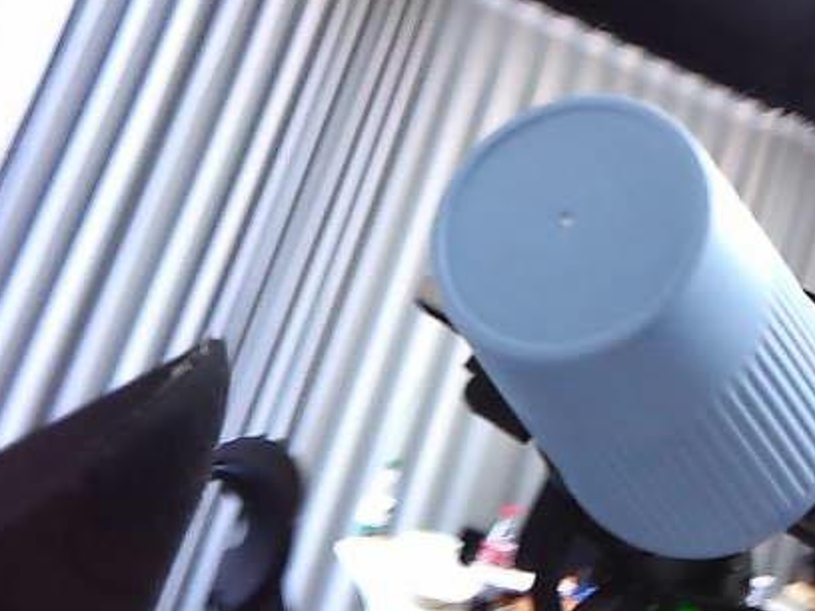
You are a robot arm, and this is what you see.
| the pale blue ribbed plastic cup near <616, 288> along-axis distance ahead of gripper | 64 mm |
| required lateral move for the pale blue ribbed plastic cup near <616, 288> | Right |
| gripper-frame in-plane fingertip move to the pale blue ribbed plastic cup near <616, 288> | 19 mm right / 20 mm down |
